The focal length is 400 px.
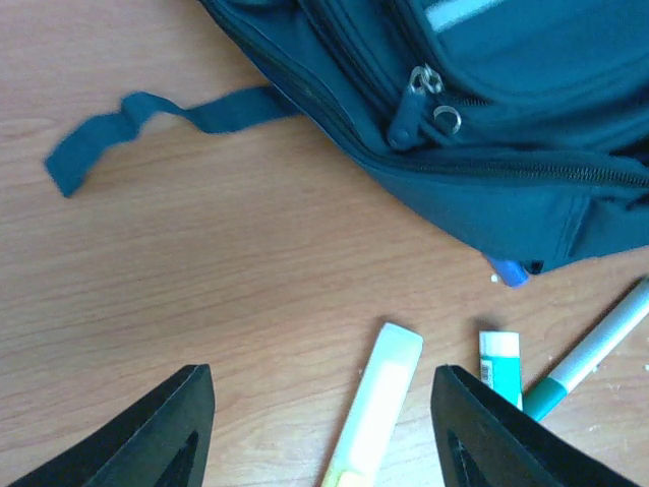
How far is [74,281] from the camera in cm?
20.6

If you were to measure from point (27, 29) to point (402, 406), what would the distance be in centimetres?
30.9

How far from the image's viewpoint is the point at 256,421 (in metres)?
0.201

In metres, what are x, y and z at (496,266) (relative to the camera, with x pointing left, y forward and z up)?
(-0.098, 0.226, -0.013)

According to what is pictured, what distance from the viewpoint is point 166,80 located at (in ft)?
0.776

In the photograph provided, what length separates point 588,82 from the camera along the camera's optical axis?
7.15 inches

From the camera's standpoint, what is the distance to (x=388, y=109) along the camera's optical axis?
0.192 meters

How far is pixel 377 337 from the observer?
211 mm

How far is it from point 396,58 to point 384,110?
0.92 inches

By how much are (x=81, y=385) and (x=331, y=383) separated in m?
0.126

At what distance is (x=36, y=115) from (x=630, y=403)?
1.235 feet

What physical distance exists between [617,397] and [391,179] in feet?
0.598

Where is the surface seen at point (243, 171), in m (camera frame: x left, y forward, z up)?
(0.047, 0.229, 0.042)

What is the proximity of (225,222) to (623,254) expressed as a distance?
0.239 metres

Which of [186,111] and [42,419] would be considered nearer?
[42,419]

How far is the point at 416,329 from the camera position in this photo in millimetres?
219

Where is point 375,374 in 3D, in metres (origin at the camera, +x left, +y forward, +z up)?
(-0.026, 0.205, -0.068)

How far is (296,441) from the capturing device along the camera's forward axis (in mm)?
201

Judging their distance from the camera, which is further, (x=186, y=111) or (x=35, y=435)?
(x=186, y=111)

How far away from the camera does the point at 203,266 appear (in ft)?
0.703
